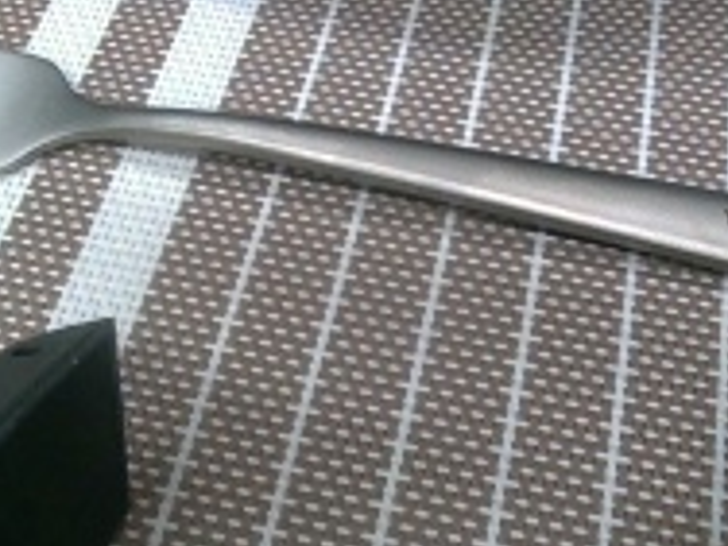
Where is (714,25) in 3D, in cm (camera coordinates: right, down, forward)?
(5.7, -4.0, 13.9)

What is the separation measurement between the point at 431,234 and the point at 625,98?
0.04m

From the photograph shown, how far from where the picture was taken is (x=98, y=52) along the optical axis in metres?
0.14

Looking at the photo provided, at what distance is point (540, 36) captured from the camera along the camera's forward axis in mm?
139

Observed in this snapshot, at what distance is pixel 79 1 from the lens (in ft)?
0.48

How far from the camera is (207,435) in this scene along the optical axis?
0.10 m

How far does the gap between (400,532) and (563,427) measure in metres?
0.02

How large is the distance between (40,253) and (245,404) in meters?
0.04

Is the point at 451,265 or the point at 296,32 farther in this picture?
the point at 296,32

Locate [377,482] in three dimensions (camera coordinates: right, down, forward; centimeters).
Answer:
(0.2, 2.6, 10.2)

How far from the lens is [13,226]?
0.400 ft

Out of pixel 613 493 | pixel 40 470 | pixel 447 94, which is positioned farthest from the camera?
pixel 447 94

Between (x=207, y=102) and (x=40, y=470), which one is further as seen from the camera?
(x=207, y=102)

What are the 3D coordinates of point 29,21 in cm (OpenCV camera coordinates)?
(-5.5, -4.1, 14.3)

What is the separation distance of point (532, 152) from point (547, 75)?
0.052ft

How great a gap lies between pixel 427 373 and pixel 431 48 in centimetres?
5.7

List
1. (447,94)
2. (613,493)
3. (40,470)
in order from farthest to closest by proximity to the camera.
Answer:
(447,94)
(613,493)
(40,470)

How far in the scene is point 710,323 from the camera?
112 mm

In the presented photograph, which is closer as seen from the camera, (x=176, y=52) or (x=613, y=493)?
(x=613, y=493)

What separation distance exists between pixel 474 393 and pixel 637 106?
0.180 ft

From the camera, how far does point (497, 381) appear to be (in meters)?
0.11

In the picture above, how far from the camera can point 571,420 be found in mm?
105

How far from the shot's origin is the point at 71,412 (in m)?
0.08
